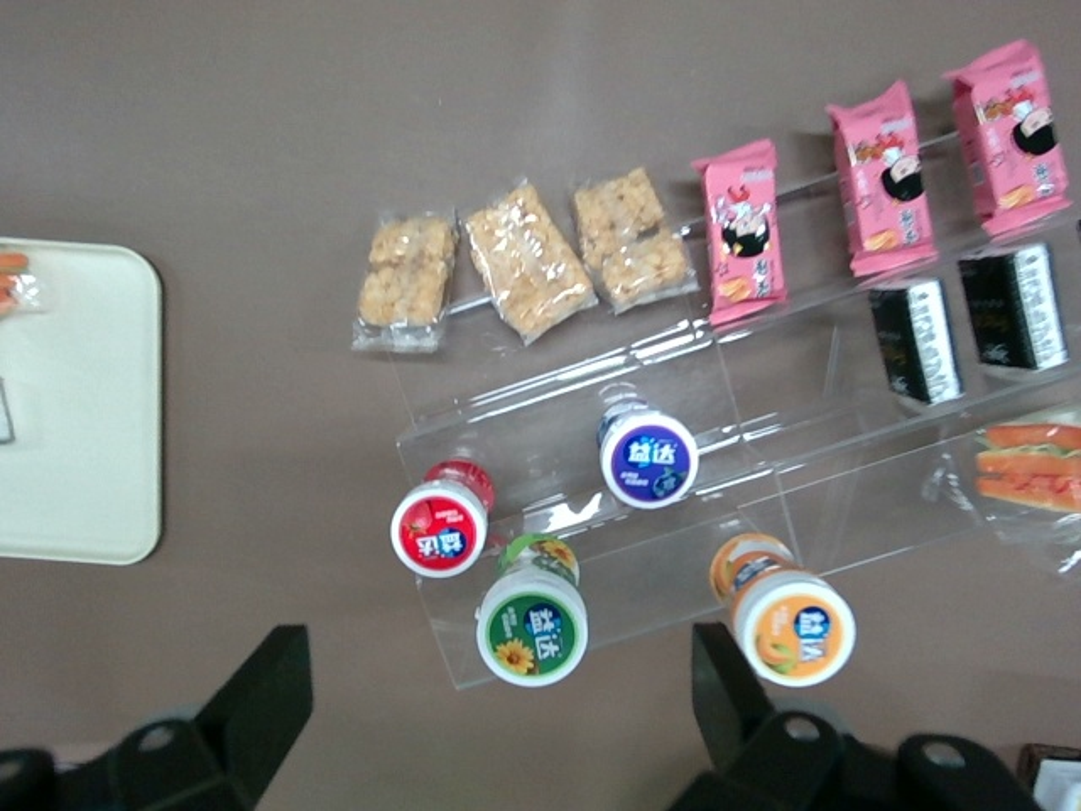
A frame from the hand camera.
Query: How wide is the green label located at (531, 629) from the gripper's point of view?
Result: 0.042 metres
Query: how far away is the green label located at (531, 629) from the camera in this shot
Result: 0.316 metres
